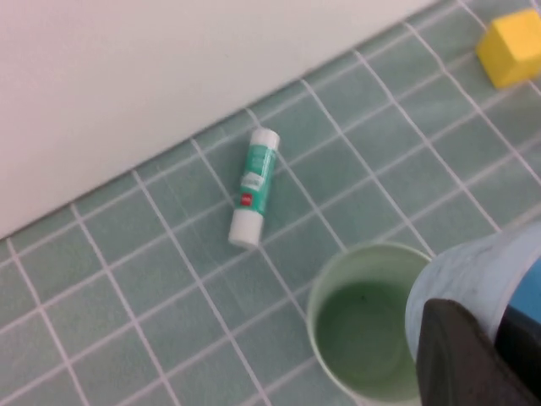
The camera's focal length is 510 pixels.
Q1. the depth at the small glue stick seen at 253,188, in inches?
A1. 13.7 inches

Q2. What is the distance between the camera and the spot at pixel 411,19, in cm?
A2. 41.5 centimeters

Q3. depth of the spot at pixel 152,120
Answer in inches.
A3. 14.1 inches

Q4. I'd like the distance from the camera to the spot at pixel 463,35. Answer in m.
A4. 0.409 meters

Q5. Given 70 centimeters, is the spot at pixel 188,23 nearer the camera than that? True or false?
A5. True

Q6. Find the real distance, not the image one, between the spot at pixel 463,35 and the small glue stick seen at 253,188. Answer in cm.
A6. 21.3 centimeters

